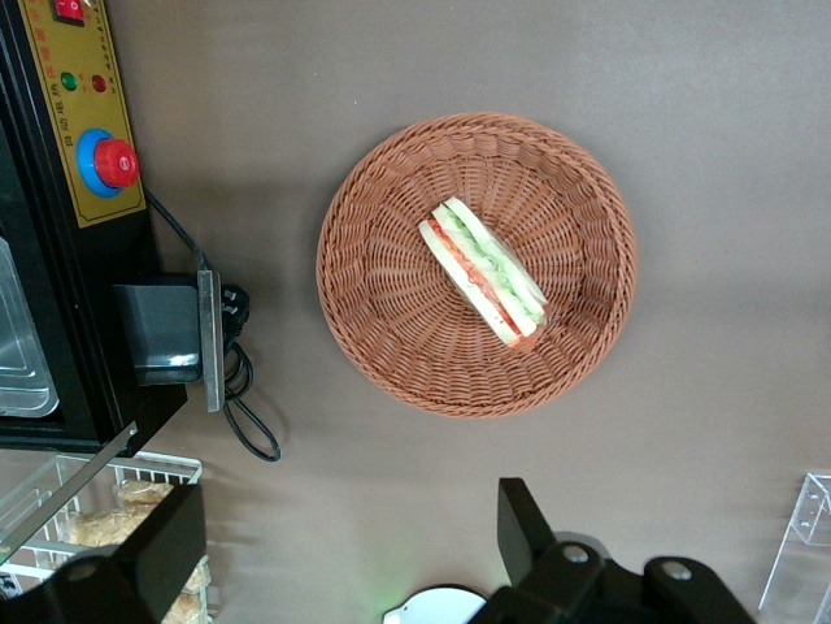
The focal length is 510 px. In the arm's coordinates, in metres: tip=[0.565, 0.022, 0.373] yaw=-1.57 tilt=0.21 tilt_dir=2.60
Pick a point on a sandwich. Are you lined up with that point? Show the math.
Sandwich: pixel (483, 269)
Where the gripper would land: (441, 260)
Offset right in the picture ≈ 0.037 m
Offset up in the picture ≈ -0.001 m
Picture right, in the arm's axes = (cos(yaw), sin(yaw)) = (cos(-1.57), sin(-1.57)) = (0.001, -1.000)
Picture up, in the arm's axes = (-sin(yaw), cos(yaw)) = (1.000, 0.001)
Move = offset right · picture right + offset up · picture up = 0.037 · (0.001, -1.000) + (-0.001) · (1.000, 0.001) = (-0.001, -0.037) m
Target = tip + move = (0.565, 0.022) + (-0.001, -0.037) = (0.564, -0.015) m
Distance to move = √((-0.001)² + (-0.037)²) = 0.037 m
Lined up (within 0.02 m)? 0.037 ≥ 0.02, so no
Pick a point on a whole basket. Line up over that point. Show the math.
Whole basket: pixel (399, 319)
Where the gripper would land: (441, 260)
Offset right in the picture ≈ -0.048 m
Offset up in the picture ≈ -0.078 m
Picture right, in the arm's axes = (cos(yaw), sin(yaw)) = (cos(-1.57), sin(-1.57)) = (0.001, -1.000)
Picture up, in the arm's axes = (-sin(yaw), cos(yaw)) = (1.000, 0.001)
Move = offset right · picture right + offset up · picture up = -0.048 · (0.001, -1.000) + (-0.078) · (1.000, 0.001) = (-0.078, 0.048) m
Target = tip + move = (0.565, 0.022) + (-0.078, 0.048) = (0.487, 0.070) m
Distance to move = √((-0.078)² + 0.048²) = 0.092 m
Already lined up (within 0.02 m)? 0.092 ≥ 0.02, so no
